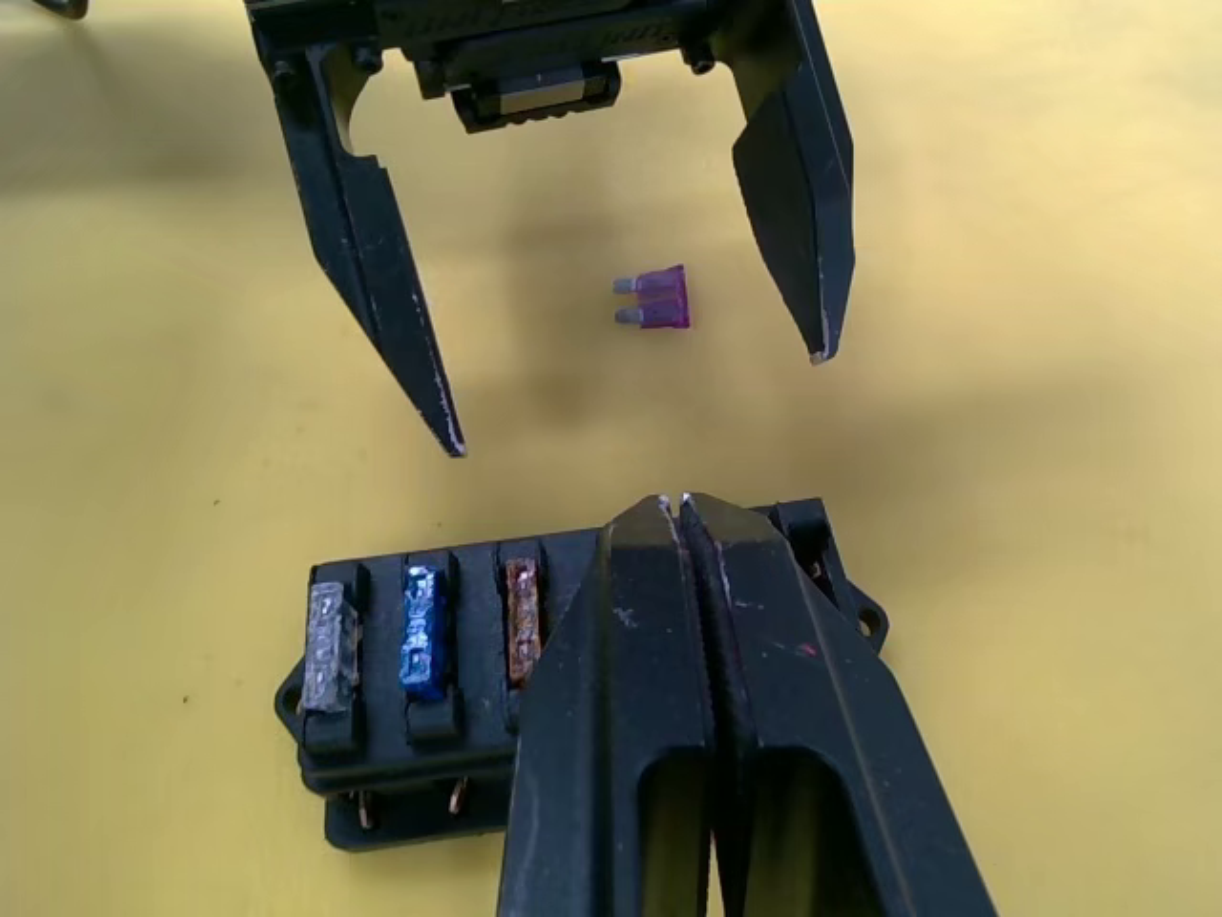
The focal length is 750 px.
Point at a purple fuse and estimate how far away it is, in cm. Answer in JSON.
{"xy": [659, 298], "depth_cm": 18.8}
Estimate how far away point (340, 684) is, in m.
0.113
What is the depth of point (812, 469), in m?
0.170
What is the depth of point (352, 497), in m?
0.164
